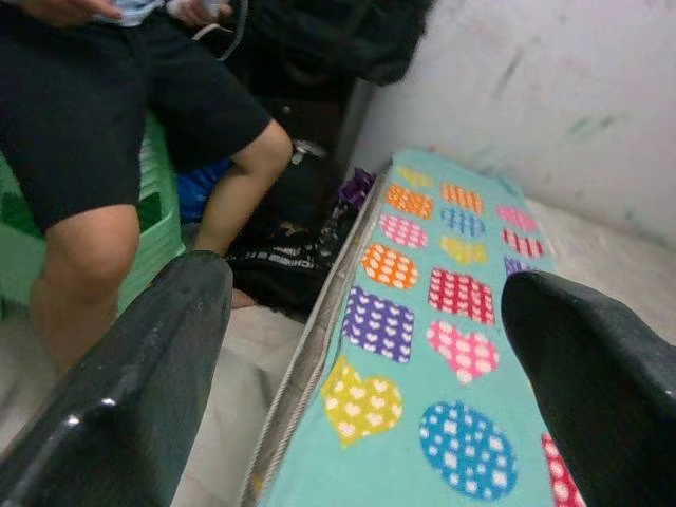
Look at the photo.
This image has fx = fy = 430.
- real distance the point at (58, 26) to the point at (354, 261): 582 mm
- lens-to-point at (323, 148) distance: 1215 mm
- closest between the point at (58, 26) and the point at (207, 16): The point at (58, 26)
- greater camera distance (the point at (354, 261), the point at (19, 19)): The point at (354, 261)
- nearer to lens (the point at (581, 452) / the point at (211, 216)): The point at (581, 452)
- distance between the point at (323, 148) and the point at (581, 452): 1193 mm
